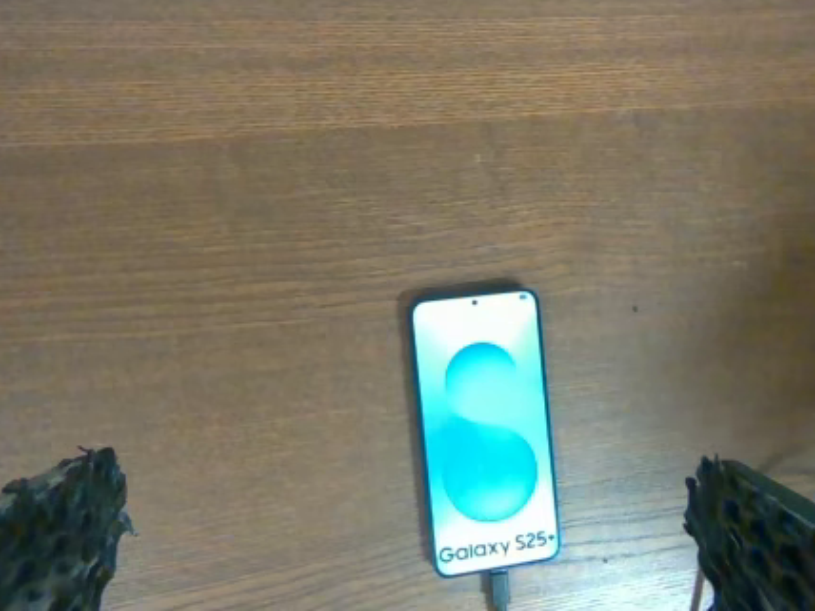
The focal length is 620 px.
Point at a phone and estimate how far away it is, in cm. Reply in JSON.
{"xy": [478, 341], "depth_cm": 35.2}
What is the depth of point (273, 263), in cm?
34.4
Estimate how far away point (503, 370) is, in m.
0.355
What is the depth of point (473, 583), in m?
0.358
